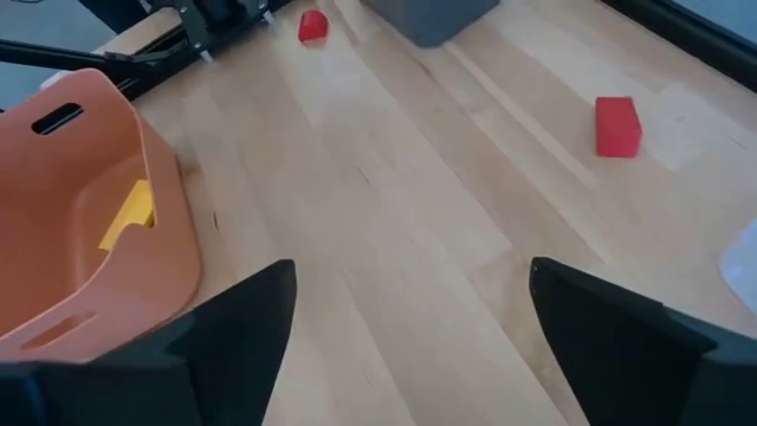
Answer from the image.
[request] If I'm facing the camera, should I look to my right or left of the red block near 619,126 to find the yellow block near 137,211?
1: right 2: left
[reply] 1: right
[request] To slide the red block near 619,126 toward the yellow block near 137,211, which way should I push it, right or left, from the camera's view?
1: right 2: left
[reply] 2: left
